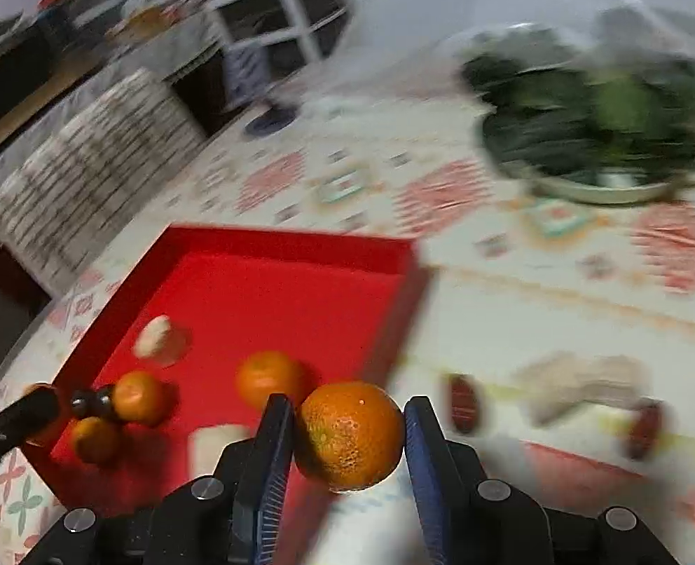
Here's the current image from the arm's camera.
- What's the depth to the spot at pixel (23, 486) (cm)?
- around 25.2 cm
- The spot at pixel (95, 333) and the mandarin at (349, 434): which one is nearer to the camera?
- the mandarin at (349, 434)
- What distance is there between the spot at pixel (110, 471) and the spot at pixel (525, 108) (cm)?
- around 40.6 cm
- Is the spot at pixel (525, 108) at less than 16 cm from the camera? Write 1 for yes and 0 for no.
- 0
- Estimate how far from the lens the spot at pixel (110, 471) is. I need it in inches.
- around 9.4 in
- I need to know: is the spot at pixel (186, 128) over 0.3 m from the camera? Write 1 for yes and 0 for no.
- 1
